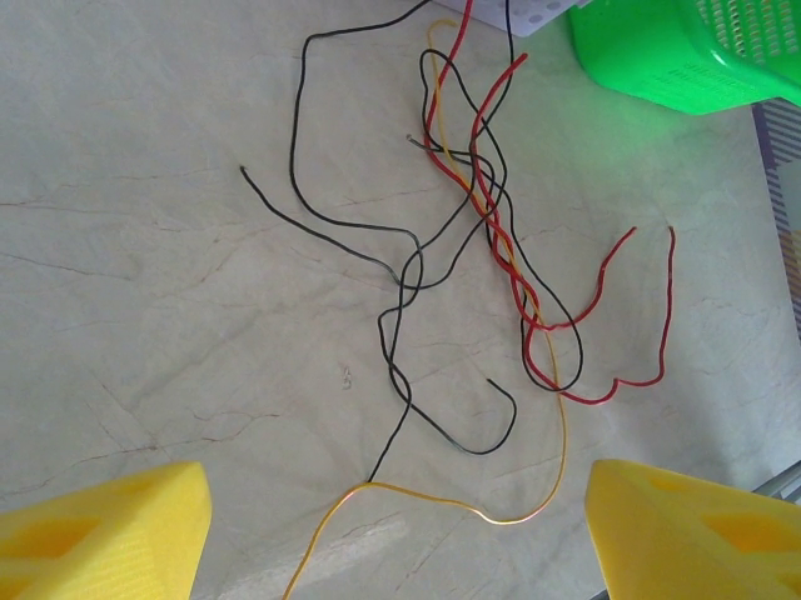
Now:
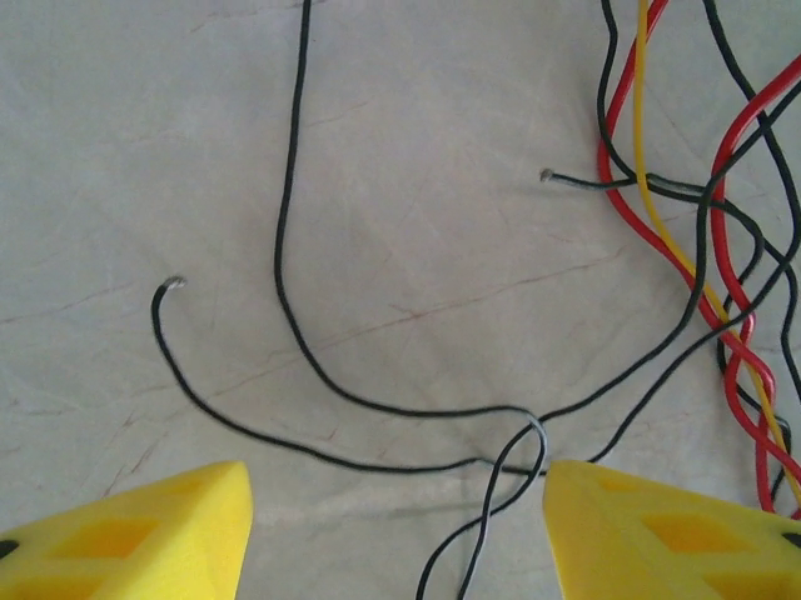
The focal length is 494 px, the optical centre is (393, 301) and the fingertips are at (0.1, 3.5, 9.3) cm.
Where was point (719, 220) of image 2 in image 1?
[477, 164]
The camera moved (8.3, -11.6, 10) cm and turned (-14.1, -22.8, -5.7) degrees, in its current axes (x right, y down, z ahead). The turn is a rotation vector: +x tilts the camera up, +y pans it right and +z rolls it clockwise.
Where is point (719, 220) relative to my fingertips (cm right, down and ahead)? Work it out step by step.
Match in image 1: (477, 164)
Lens distortion: small
Corrected for the turn = (477, 164) rotated by (14.1, 22.8, 5.7) degrees = (760, 1)
Disparity in y = 1 − 220 = -219 px
Pixels from centre = 1 − 301 = -300 px
Depth = (focal length × move down − pixels from centre × move ahead) ÷ disparity = (494 × (-11.6) − (-300) × 10) ÷ (-219) = (-5730.4 − (-3000)) ÷ (-219) = -2730.4 ÷ (-219) = 12.5 cm
Right of the camera ≈ 8.4 cm
Down from the camera ≈ -2.1 cm
From the fingertips = (right, down, depth) − fingertips = (8.4, -2.1, 12.5) − (0.1, 3.5, 9.3) = (8.3, -5.6, 3.2) cm
If I closed now, would that point be between the fingertips? no
